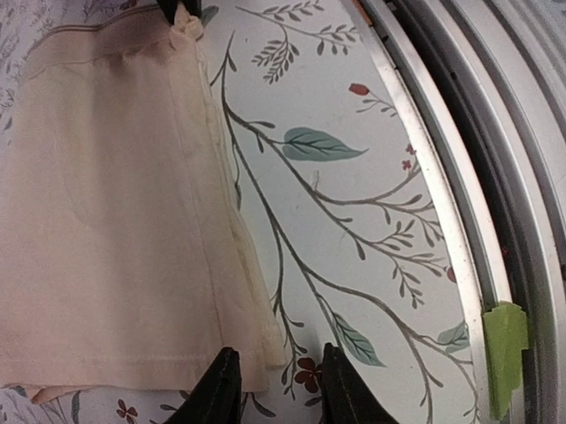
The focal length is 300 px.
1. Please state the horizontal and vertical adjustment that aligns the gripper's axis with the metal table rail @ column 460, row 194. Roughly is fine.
right by 8 cm; up by 4 cm
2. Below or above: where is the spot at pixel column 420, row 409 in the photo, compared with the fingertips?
below
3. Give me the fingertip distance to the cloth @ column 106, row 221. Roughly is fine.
11 cm
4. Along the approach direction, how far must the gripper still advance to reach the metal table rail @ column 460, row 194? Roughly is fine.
5 cm
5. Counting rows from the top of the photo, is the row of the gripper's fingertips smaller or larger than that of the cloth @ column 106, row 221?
larger
